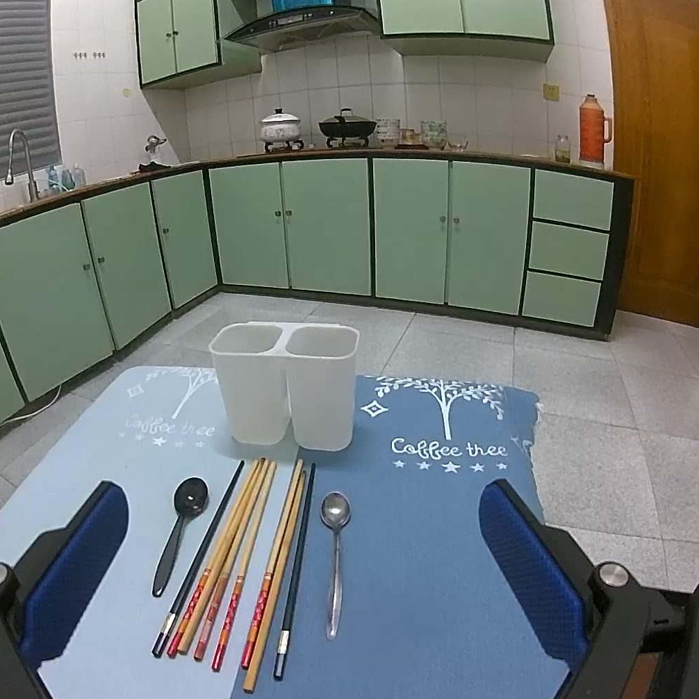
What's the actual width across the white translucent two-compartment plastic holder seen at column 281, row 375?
Maybe 0.143 metres.
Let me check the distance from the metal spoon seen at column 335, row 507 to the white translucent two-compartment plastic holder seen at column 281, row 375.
Just about 0.143 metres.
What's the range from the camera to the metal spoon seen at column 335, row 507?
Depth: 0.388 metres.
